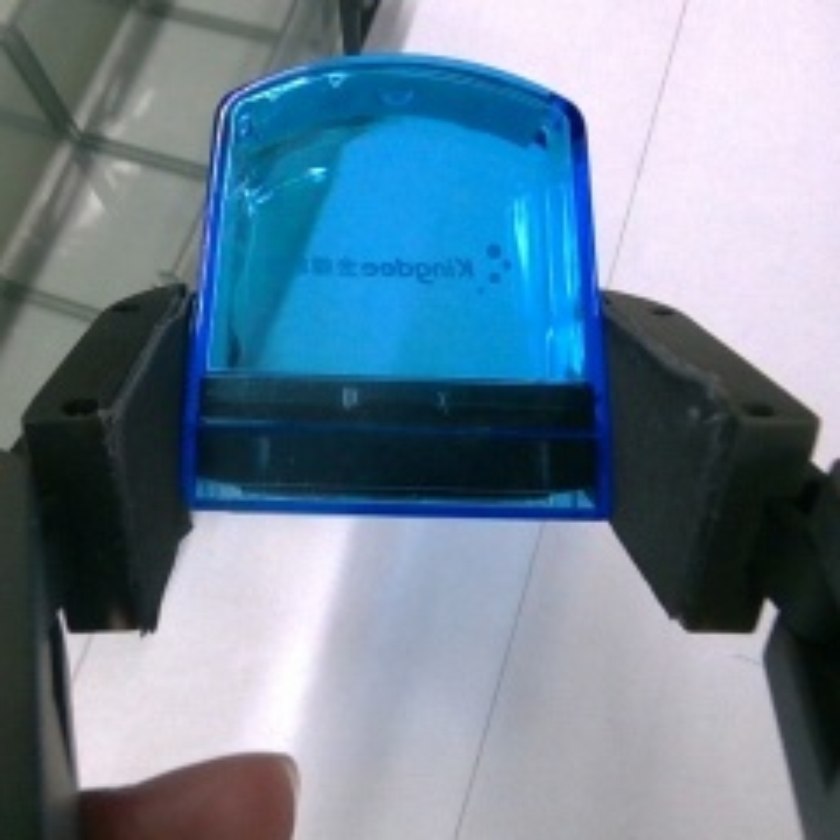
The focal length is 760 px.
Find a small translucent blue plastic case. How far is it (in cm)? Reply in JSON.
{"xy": [400, 393], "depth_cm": 9.4}
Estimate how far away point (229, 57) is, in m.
0.22
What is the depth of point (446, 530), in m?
0.18
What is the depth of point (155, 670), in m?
0.18
